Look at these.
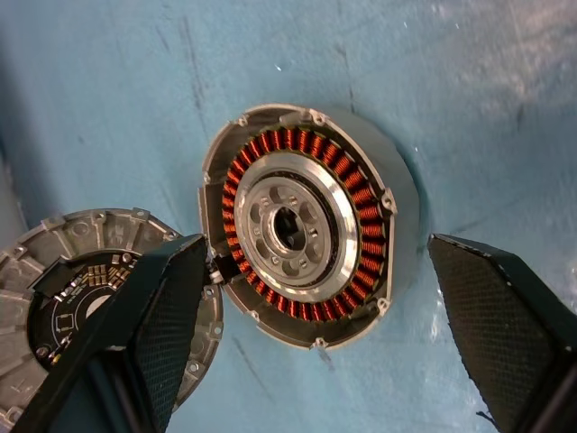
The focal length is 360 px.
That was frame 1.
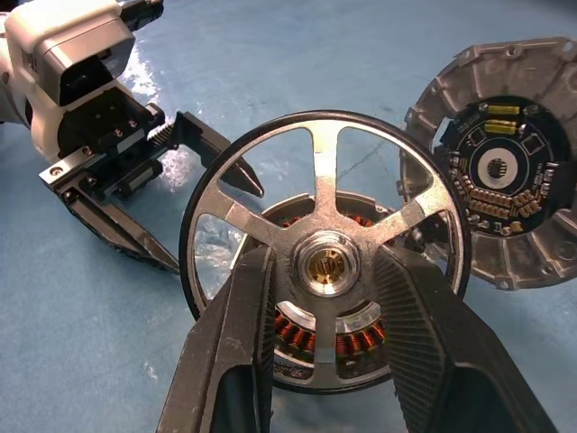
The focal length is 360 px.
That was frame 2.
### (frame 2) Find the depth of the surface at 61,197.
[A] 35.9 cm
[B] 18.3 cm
[B]

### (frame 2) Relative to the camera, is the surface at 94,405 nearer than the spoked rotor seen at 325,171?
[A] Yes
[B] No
[B]

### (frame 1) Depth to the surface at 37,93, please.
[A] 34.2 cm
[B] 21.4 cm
[A]

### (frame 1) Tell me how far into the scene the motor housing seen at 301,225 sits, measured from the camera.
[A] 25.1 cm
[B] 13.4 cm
[B]

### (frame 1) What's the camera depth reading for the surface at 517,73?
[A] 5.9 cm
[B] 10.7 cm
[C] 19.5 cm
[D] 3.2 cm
[B]

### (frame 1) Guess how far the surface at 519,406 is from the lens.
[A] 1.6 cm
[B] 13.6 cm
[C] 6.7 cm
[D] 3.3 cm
[C]

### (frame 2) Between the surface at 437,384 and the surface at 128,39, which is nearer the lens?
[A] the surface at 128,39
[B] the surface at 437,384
[B]

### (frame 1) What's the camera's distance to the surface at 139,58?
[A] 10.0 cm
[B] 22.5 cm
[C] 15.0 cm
[B]

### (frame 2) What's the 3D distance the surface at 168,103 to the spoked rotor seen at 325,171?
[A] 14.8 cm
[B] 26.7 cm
[B]

